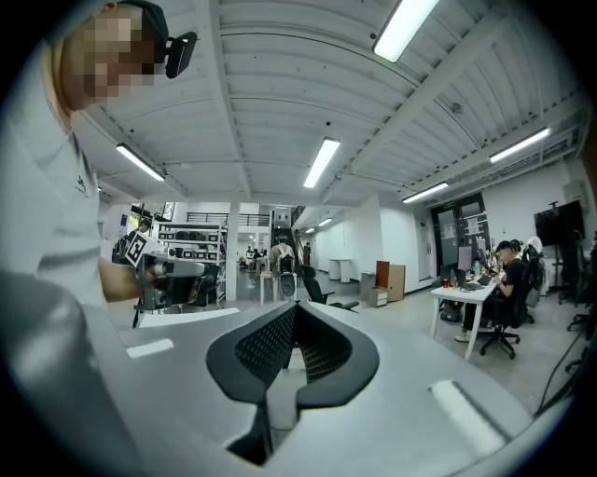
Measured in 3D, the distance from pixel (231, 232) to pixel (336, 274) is 3.71 m.
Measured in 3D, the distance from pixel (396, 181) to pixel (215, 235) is 4.67 m.
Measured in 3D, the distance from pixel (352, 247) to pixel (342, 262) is 0.58 m.
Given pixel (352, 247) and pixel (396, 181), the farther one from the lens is pixel (352, 247).
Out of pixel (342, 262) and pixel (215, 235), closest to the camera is pixel (215, 235).
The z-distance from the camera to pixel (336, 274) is 4.82 m.
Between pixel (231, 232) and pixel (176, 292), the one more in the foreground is pixel (176, 292).
